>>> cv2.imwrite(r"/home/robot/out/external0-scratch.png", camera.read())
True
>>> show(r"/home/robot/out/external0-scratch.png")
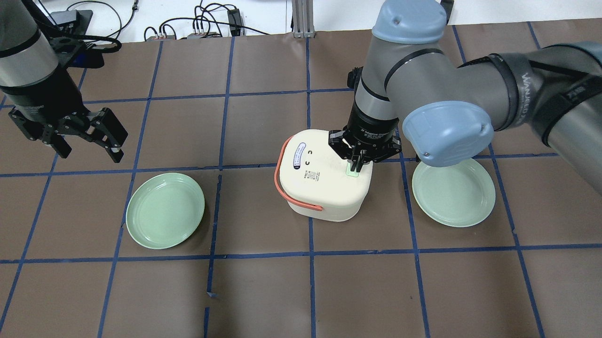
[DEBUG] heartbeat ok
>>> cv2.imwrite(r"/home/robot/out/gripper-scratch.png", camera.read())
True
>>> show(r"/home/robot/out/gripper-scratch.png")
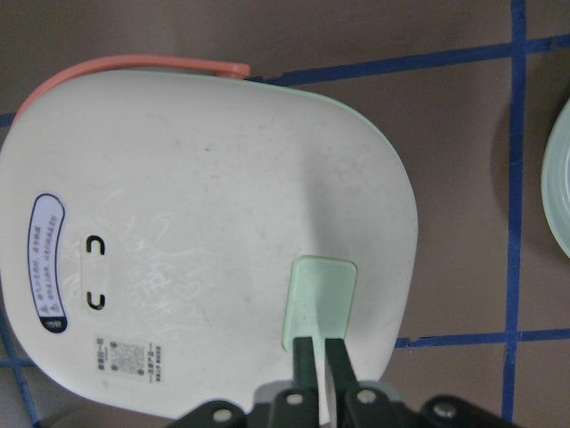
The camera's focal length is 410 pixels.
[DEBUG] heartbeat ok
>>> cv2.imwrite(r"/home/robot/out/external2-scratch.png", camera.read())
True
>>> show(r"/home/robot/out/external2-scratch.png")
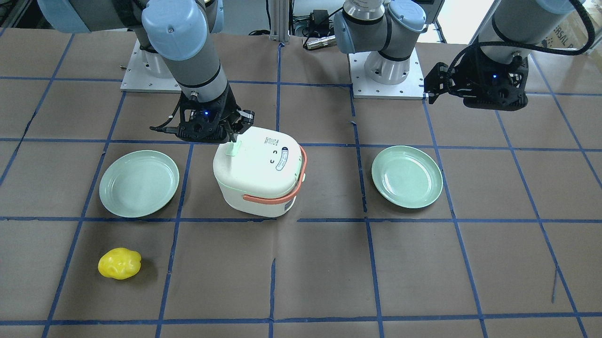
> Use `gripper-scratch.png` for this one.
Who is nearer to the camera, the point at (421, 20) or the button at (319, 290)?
the button at (319, 290)
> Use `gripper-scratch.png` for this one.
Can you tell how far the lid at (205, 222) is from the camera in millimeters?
160 mm
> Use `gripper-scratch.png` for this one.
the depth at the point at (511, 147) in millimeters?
316 mm
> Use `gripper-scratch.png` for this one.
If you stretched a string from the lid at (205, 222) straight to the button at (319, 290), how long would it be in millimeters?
52 mm
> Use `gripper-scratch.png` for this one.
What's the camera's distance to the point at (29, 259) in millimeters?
172 mm
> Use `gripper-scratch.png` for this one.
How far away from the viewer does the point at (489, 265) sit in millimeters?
343 mm
